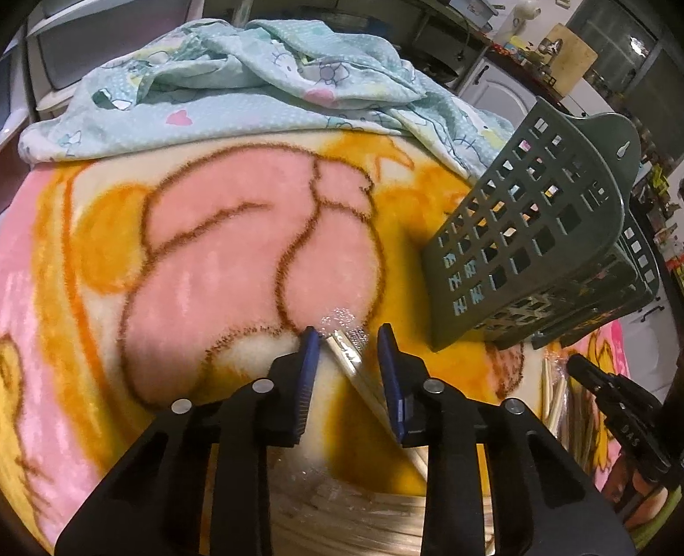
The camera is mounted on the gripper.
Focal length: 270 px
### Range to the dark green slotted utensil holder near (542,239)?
roughly 8.5 cm

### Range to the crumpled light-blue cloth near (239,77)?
roughly 17.1 cm

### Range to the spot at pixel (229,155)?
roughly 15.3 cm

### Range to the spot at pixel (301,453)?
roughly 9.5 cm

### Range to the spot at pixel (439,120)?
roughly 24.4 cm

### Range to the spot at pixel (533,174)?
roughly 8.8 cm

